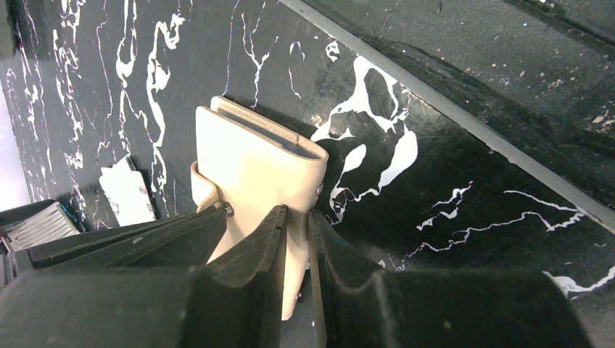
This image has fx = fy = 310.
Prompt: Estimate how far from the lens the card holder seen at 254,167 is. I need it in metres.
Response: 0.148 metres

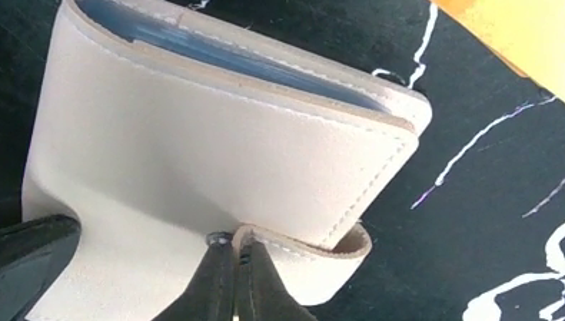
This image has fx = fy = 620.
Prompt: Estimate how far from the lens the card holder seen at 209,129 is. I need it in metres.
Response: 0.127 metres

